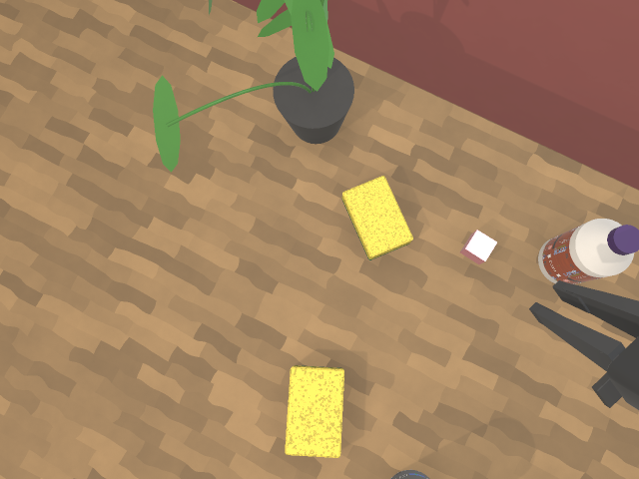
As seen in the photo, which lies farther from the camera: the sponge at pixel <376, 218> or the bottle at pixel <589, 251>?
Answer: sponge
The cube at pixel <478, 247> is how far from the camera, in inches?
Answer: 25.9
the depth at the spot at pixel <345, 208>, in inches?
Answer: 27.6
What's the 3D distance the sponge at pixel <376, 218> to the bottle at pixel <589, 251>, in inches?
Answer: 9.8
